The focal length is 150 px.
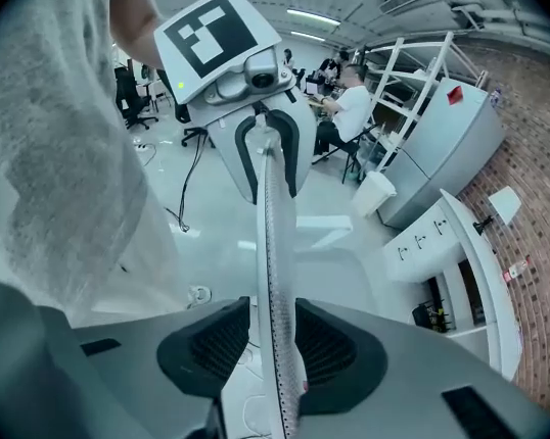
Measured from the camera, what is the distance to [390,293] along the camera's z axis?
101.7 centimetres

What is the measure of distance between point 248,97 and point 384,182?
1585mm

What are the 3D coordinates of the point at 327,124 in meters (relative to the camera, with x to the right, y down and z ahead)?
(0.614, -1.115, 1.586)

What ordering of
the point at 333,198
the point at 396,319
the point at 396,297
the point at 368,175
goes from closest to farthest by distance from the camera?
the point at 396,319
the point at 396,297
the point at 368,175
the point at 333,198

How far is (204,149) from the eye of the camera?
1.689m

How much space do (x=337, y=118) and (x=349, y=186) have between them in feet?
2.614

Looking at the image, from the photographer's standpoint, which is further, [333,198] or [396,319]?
[333,198]

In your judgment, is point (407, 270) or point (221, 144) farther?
point (407, 270)

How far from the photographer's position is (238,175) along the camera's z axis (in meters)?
0.141

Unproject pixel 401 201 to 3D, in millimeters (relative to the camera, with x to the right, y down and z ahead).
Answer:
(1212, -179, 1239)

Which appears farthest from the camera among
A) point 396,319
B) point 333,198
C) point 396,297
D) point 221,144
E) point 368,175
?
point 333,198

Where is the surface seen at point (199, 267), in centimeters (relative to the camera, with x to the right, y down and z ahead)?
(-47.4, 30.6, 88.4)

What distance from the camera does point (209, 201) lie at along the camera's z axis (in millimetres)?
1223

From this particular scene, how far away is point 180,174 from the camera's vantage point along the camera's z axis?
1372 mm

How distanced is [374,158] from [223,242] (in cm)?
214.7

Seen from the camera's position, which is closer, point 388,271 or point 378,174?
point 388,271

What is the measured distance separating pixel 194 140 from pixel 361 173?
7.297ft

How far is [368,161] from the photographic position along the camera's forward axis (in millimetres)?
1778

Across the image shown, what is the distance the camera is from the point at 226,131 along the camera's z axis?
0.412ft

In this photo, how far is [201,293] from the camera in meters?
0.764

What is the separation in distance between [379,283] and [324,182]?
1.187 meters

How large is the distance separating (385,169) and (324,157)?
82.9cm

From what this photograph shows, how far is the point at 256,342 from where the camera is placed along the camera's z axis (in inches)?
27.43
